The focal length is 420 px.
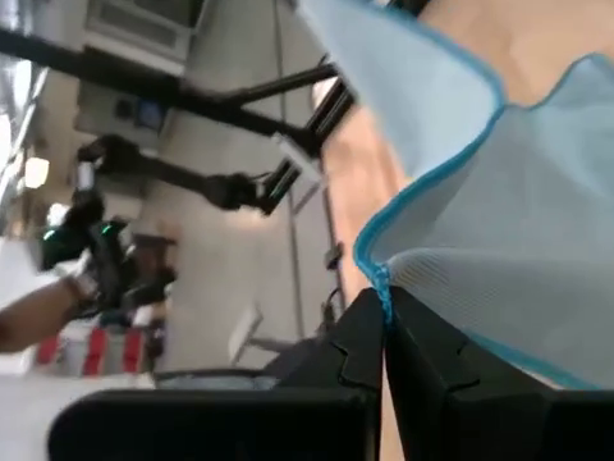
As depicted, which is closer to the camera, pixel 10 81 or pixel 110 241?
pixel 110 241

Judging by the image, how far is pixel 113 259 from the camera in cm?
73.4

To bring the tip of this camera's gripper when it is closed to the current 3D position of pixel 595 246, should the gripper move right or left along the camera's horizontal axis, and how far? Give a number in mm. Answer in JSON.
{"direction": "right", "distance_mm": 225}

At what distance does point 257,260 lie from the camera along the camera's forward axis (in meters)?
3.493

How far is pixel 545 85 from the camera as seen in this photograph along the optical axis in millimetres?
433

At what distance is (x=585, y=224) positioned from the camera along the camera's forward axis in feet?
1.131

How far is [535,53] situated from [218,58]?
5559 millimetres

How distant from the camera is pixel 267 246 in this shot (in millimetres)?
3362

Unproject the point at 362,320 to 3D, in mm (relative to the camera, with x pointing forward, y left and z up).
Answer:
(82, -11, -18)

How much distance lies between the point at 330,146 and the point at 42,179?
501.0 centimetres

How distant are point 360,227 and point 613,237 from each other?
1.373 feet

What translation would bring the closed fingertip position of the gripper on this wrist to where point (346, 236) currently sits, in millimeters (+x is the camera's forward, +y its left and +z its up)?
(642, -53, 9)

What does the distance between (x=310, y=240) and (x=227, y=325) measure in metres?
1.523

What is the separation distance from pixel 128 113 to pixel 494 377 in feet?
20.022

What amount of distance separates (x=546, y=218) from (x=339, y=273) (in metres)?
0.420

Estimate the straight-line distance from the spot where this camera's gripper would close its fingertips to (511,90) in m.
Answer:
0.468

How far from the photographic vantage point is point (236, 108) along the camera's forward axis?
0.807 m

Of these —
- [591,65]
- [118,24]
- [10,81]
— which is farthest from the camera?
[118,24]

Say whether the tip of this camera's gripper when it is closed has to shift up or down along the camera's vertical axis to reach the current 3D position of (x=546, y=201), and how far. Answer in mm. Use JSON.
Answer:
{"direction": "up", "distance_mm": 47}

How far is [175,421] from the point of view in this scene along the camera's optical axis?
3.6cm

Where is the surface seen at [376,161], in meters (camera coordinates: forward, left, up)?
(0.704, -0.121, 0.117)

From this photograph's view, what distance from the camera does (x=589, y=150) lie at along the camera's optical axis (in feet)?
1.213

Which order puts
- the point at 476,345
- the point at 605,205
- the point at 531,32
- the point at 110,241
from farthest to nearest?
1. the point at 110,241
2. the point at 531,32
3. the point at 605,205
4. the point at 476,345

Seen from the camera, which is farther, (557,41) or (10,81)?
(10,81)

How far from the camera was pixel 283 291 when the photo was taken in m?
2.975

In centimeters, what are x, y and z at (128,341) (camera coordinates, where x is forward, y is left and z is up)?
(538.4, 223.2, -139.5)

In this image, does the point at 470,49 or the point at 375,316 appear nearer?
the point at 375,316
